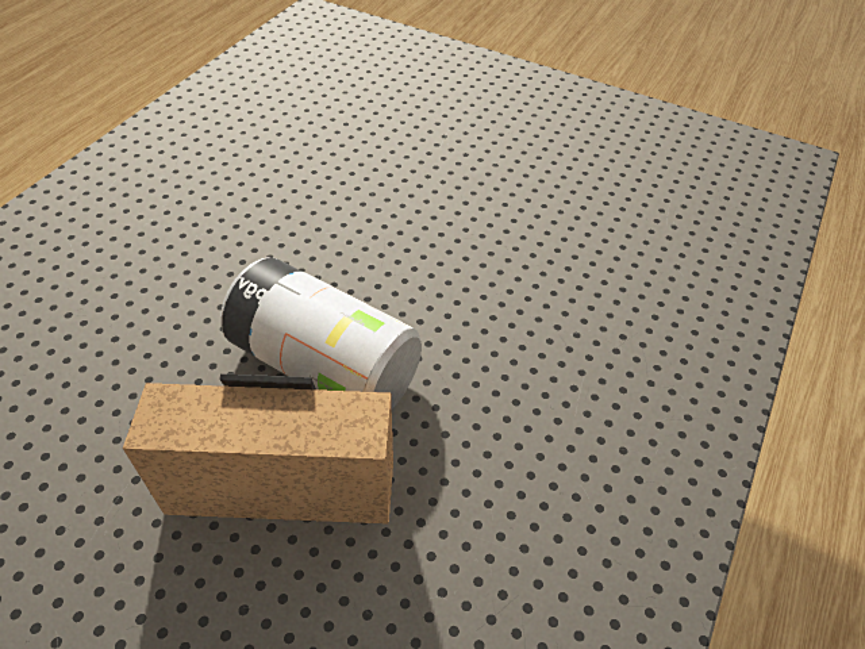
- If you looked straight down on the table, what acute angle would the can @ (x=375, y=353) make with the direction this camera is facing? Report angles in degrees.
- 60°
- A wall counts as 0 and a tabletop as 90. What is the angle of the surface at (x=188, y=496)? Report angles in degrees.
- 0°
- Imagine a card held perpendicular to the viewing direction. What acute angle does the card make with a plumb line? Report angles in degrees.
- 50°
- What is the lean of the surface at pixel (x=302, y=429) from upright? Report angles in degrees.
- 90°
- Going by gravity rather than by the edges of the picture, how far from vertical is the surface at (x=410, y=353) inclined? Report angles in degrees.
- 0°
